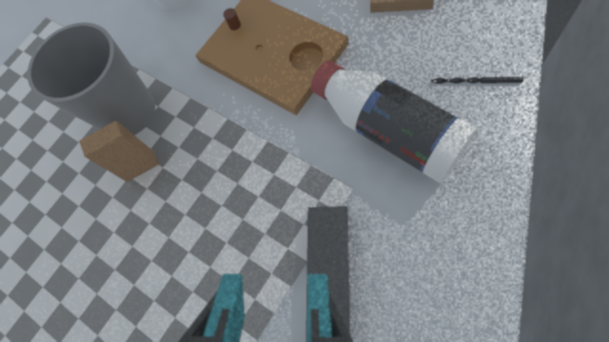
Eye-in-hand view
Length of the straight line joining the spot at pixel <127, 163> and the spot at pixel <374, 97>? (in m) About 0.21 metres.
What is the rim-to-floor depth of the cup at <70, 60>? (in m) About 0.08 metres.
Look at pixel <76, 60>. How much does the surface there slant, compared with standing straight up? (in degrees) About 6°.
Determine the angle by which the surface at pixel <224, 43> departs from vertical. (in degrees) About 90°.
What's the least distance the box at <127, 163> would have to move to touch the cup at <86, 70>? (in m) About 0.02 metres.
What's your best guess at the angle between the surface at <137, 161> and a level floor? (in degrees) About 90°.
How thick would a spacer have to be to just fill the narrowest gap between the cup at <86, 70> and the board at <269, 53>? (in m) About 0.05 metres.
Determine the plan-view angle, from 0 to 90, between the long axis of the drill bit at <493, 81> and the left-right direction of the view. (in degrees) About 5°.
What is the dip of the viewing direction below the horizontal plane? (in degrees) About 67°.
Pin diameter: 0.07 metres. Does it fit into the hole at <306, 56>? No.
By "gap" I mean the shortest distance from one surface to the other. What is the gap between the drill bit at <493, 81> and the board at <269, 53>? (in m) About 0.08 metres.
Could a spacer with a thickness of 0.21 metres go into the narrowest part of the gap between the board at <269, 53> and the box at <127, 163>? No.
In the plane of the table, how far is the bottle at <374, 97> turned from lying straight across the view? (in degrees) About 38°.
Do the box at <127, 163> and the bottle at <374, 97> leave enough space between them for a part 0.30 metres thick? No.
